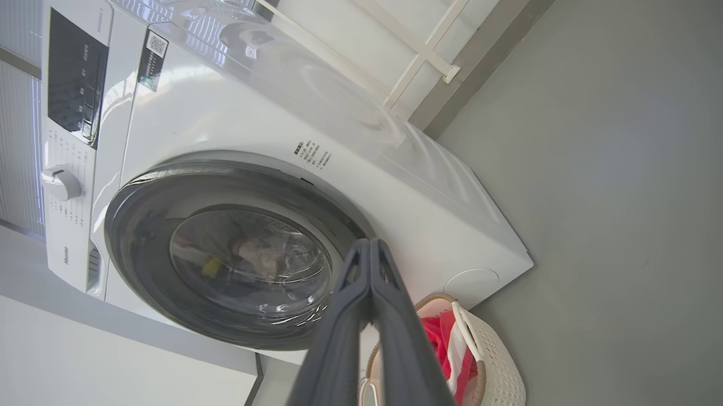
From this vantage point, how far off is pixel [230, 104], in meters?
About 0.331 meters from the camera.
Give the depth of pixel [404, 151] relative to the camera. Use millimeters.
That's 499 millimeters.
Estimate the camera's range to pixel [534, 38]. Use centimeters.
Maybe 84.1 centimeters.
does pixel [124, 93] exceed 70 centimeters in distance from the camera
Nope
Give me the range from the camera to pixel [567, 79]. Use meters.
Roughly 0.660 meters from the viewpoint.
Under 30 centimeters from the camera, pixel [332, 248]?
Nope
